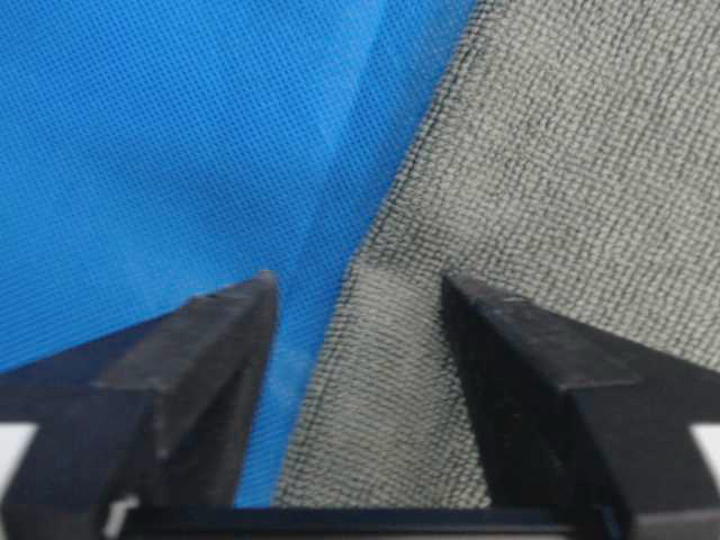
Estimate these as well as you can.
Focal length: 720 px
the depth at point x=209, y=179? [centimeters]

15.1

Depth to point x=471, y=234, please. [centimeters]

14.0

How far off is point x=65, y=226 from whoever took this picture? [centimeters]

15.5

